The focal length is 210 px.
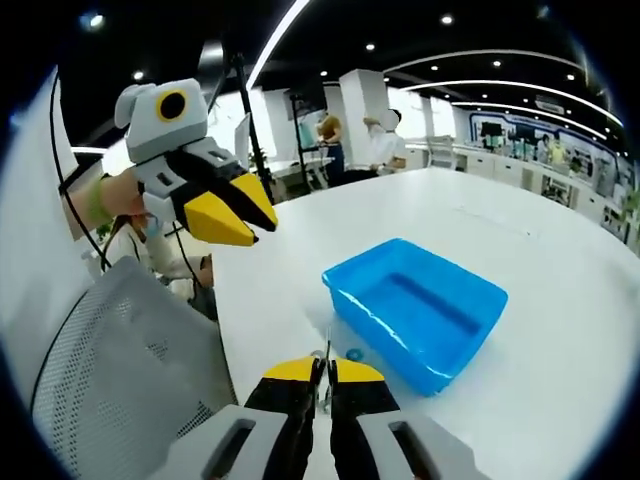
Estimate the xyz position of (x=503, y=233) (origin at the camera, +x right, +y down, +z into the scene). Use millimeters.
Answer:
(386, -51, 328)

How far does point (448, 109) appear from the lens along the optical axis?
15.138 ft

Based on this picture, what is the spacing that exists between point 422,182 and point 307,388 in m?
0.834

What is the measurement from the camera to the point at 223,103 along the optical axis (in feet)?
10.316

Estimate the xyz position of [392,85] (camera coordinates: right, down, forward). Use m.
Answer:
(1.772, -4.392, 3.850)

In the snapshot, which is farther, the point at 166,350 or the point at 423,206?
the point at 423,206

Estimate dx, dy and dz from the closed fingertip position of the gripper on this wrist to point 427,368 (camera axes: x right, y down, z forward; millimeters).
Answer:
(68, 15, -8)

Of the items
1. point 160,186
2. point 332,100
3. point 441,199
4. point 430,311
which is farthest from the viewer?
point 332,100

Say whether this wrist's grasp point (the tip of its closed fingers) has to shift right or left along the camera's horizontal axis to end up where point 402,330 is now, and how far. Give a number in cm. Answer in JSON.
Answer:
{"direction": "right", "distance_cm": 8.0}

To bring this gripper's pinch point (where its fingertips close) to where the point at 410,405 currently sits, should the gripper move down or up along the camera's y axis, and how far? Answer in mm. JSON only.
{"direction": "down", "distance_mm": 63}

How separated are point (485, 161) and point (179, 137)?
2872 mm

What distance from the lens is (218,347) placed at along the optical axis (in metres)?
0.228

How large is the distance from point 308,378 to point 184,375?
17.4cm

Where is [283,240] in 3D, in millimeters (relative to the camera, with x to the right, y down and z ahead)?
(-86, -36, 450)

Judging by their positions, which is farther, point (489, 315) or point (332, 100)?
point (332, 100)

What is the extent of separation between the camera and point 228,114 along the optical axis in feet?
10.827

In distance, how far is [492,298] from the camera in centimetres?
15.6

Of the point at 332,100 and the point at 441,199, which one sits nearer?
the point at 441,199

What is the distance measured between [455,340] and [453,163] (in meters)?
2.971

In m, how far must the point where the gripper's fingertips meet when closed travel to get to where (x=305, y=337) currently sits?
0.104

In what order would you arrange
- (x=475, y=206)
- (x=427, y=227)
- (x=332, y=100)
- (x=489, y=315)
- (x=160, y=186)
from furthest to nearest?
(x=332, y=100)
(x=475, y=206)
(x=427, y=227)
(x=489, y=315)
(x=160, y=186)

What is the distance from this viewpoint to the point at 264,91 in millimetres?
3395

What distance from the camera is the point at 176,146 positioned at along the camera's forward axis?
0.133m

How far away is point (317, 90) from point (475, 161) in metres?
2.027

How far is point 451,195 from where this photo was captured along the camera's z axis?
55.7cm

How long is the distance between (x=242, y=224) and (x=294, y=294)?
192mm

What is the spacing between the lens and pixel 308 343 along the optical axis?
0.215m
